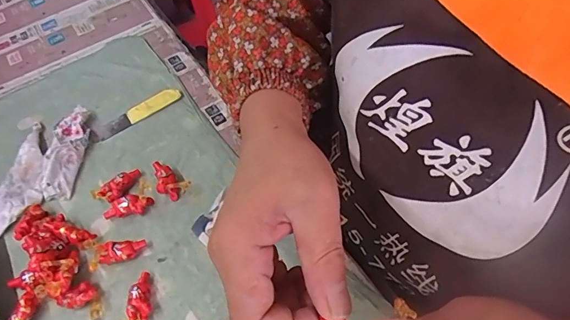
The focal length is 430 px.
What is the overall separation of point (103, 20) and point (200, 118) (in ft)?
0.733

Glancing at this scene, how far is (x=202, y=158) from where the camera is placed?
16.03 inches

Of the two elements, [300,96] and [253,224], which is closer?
[253,224]

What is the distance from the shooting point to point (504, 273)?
0.265m

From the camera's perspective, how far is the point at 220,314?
32.0cm

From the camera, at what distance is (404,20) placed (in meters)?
0.237

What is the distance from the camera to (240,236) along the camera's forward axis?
21.4 centimetres

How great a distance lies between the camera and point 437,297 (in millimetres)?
296

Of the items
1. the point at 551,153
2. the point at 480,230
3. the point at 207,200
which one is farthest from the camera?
the point at 207,200

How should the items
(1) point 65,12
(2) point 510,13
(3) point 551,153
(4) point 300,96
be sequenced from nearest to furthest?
(2) point 510,13
(3) point 551,153
(4) point 300,96
(1) point 65,12

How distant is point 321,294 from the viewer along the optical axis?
0.720 feet

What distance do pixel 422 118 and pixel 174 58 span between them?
0.327 m

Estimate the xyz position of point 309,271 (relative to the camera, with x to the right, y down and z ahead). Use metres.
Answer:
(0.013, 0.058, 0.223)

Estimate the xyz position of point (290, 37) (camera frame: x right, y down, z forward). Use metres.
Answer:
(0.004, -0.086, 0.305)

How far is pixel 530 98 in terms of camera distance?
0.229 m

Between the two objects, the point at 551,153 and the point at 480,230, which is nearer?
the point at 551,153

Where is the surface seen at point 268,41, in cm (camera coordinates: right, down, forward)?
(-1.2, -8.4, 30.6)

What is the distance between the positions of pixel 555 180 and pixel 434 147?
0.210ft

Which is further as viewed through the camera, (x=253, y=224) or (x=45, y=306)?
(x=45, y=306)

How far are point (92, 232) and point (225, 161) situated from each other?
13.5 centimetres

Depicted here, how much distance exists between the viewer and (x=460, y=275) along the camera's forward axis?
0.927 feet

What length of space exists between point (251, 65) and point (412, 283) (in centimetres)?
19.1

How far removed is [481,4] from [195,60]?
343 mm
